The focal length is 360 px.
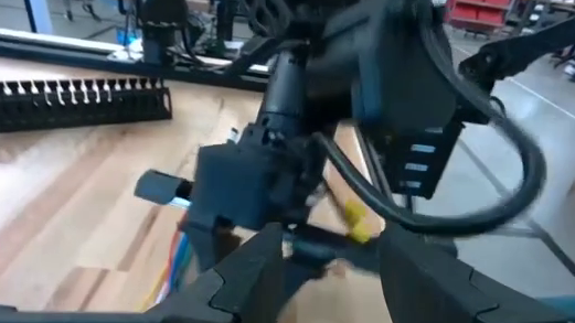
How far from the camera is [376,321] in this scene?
270mm

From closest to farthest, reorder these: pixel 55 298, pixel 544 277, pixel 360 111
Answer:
1. pixel 360 111
2. pixel 55 298
3. pixel 544 277

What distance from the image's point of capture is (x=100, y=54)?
68.9 centimetres

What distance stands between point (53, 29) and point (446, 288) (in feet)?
13.599

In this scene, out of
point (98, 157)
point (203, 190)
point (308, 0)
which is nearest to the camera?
point (203, 190)

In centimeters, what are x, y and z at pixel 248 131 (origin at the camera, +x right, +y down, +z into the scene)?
(-2.5, -1.9, 23.5)

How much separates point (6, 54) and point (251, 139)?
665 mm

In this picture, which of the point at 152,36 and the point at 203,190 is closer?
the point at 203,190

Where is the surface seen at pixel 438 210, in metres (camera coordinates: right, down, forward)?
(0.821, 0.264, 1.909)

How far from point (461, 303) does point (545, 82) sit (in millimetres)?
6038

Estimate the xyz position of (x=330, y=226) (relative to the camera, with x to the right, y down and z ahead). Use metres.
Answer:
(0.044, 0.067, 0.363)

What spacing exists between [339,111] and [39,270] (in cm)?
25.5

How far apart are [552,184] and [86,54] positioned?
277.9 centimetres

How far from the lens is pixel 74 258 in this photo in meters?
0.286

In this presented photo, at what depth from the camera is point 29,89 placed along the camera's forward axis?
45.9 cm

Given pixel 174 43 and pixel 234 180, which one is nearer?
pixel 234 180

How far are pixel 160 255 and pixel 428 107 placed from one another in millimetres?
241

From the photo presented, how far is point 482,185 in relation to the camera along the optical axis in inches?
86.96

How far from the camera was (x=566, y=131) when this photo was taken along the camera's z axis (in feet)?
10.846

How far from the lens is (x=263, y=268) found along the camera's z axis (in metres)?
0.073

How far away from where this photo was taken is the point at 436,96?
0.183 metres

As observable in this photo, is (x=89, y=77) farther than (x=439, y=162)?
No

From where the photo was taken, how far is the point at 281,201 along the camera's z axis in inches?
7.51
